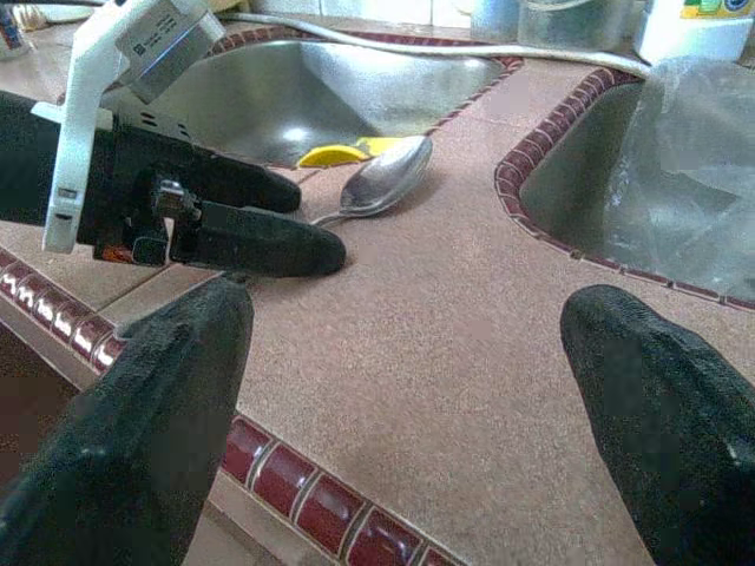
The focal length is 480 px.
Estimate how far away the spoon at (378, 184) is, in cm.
26.8
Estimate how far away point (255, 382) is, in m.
0.181
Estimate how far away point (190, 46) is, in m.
0.161
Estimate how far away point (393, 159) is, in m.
0.264
